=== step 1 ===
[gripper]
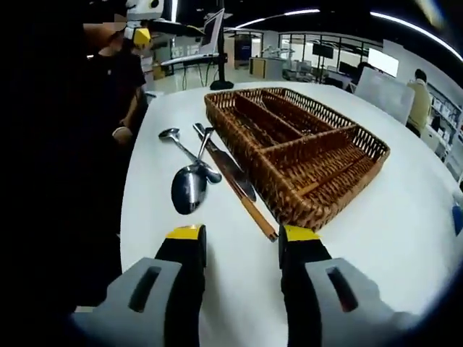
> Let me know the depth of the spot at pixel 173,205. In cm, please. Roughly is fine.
17
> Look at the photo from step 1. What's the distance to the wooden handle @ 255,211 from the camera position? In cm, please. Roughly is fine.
16
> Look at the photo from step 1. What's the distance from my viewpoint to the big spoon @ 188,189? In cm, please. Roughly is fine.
17
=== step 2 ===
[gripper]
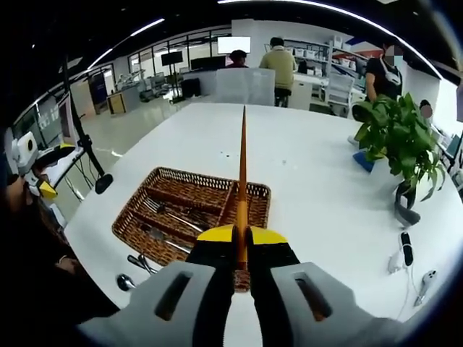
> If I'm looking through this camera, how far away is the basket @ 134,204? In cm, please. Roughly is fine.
34
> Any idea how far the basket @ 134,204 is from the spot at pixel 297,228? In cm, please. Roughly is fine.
44
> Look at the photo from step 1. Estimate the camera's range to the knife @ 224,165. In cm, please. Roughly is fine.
22
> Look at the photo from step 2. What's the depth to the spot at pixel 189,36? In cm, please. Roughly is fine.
381
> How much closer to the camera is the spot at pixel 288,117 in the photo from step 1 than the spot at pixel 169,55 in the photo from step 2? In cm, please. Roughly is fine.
259
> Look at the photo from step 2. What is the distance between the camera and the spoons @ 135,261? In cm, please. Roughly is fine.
24
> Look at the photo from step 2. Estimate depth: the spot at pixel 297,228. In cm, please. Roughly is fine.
33
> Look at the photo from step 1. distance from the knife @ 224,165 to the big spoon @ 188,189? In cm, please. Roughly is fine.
7
